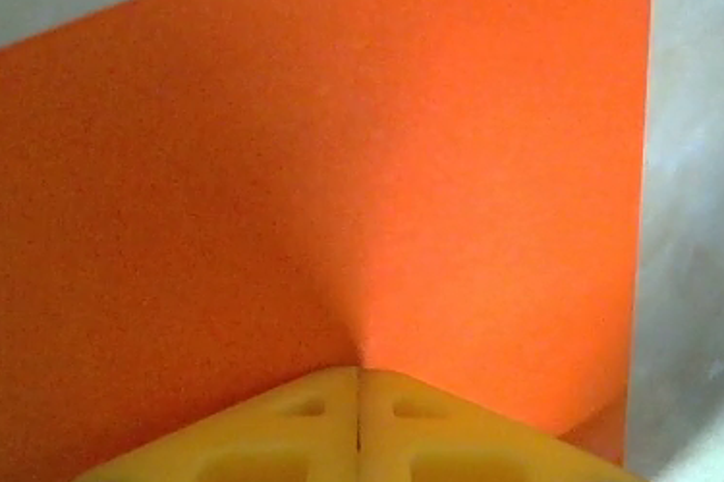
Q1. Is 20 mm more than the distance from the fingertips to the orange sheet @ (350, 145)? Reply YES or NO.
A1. NO

